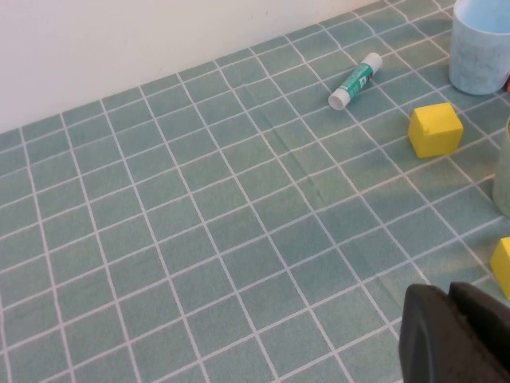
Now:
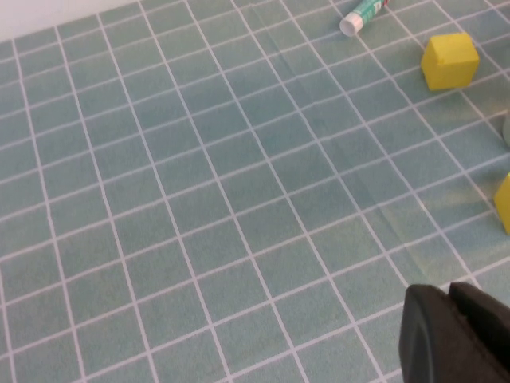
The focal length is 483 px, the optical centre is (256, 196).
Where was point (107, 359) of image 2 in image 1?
out of view
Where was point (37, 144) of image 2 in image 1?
[43, 229]
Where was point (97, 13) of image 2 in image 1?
[100, 99]
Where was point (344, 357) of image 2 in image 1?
out of view
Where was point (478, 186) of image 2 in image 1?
[473, 251]
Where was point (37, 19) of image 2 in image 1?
[42, 108]
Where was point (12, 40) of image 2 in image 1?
[20, 128]
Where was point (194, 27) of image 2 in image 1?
[191, 108]
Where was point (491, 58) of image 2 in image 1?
[475, 124]
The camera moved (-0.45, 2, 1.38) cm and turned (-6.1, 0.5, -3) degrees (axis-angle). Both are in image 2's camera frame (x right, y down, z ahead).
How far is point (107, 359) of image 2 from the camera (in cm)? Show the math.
In image 1: out of view, so can't triangulate
Estimated depth: about 34.9 cm
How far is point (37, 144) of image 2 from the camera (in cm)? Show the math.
In image 1: (43, 229)
Lens distortion: small
Corrected for the turn = (43, 229) rotated by (6.1, -0.5, 3) degrees = (38, 166)
Shift in y = 166 - 144 = 22 px
Pixels from centre = 166 - 196 = -30 px
Depth = (focal length * move down - pixels from centre * move ahead) / shift = (483 * 2 - (-30) * 1.38) / 22 = (966 - (-41.4)) / 22 = 1007.4 / 22 = 45.8 cm
